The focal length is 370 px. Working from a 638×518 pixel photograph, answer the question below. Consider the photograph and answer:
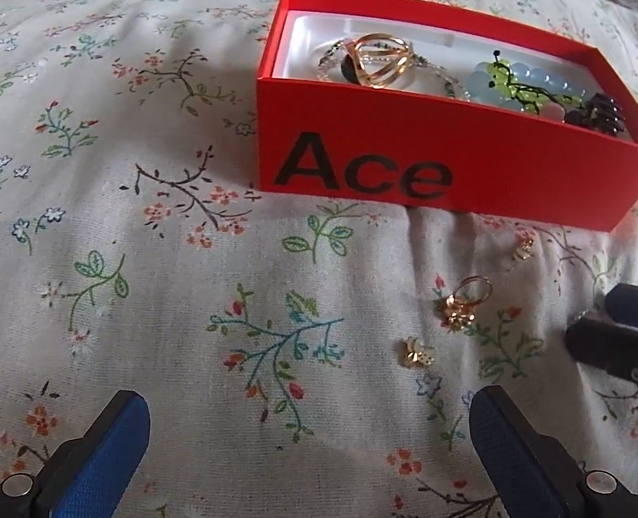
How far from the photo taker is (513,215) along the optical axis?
0.613 feet

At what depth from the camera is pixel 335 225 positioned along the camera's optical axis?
0.173m

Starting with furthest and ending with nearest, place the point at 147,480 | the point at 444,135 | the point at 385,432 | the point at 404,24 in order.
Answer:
the point at 404,24, the point at 444,135, the point at 385,432, the point at 147,480

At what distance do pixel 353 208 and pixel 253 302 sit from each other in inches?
2.42

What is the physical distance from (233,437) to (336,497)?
3.6cm

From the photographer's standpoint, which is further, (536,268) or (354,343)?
(536,268)

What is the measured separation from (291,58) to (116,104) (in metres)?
0.095

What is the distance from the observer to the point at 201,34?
244mm

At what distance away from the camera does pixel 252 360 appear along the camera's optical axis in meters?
0.138

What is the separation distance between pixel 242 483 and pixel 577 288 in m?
0.151

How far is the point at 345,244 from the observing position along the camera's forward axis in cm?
17.0

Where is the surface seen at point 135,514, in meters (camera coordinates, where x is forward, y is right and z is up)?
(0.101, -0.052, -0.073)

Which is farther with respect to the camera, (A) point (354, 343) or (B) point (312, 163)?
(B) point (312, 163)

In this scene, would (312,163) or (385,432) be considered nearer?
(385,432)

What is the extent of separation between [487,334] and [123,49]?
9.97 inches

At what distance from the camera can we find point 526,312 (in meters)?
0.158

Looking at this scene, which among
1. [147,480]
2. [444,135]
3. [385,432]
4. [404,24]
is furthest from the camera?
[404,24]

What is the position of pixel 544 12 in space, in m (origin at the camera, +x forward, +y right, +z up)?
(0.379, 0.248, 0.272)

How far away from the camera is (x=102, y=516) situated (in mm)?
75

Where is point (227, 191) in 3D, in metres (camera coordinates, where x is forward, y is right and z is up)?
(0.179, -0.038, 0.028)

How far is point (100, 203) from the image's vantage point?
159mm

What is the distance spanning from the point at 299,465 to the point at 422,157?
119mm

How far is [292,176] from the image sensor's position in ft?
0.581
